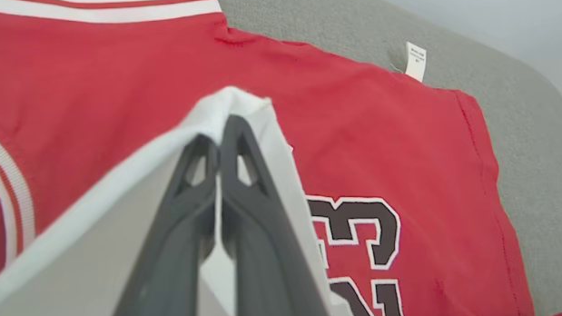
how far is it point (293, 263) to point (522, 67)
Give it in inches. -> 25.4
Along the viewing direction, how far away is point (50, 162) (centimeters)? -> 18.7
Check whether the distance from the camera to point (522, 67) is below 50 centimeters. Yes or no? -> No
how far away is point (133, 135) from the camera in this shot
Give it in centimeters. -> 21.5
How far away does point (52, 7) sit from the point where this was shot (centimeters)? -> 21.0
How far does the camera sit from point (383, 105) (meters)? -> 0.342
